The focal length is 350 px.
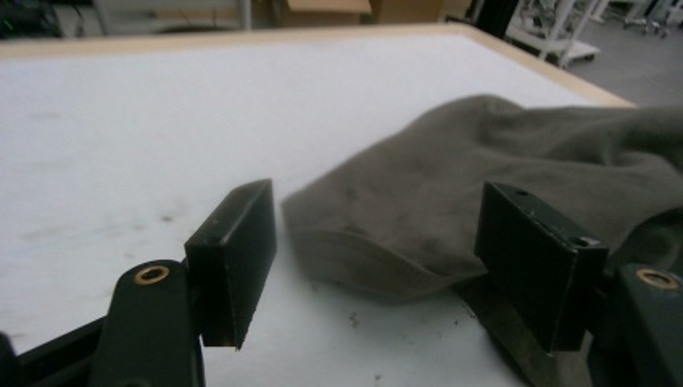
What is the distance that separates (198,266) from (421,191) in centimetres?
13.4

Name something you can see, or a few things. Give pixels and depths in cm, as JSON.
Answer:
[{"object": "cloth", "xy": [451, 194], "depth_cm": 17.6}]

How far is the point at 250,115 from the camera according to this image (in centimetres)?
25.3

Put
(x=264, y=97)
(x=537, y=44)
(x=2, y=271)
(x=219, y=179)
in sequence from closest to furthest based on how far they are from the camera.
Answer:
(x=2, y=271) → (x=219, y=179) → (x=264, y=97) → (x=537, y=44)

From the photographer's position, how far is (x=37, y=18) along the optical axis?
1.074 meters

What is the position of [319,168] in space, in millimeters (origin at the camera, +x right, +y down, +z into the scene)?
(-14, -16, 220)

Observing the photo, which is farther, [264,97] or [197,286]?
[264,97]

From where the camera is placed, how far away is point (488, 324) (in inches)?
5.95

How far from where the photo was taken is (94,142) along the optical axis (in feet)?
0.679

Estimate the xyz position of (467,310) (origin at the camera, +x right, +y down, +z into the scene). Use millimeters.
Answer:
(57, 53, 159)

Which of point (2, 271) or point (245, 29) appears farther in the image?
point (245, 29)

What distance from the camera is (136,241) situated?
0.161 metres

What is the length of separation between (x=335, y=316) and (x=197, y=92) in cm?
20.7

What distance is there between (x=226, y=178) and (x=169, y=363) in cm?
16.3

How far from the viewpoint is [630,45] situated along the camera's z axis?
128.46 inches

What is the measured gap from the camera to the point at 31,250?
5.88 inches

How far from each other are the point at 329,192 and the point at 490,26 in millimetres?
1282

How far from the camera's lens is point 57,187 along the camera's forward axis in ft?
0.582
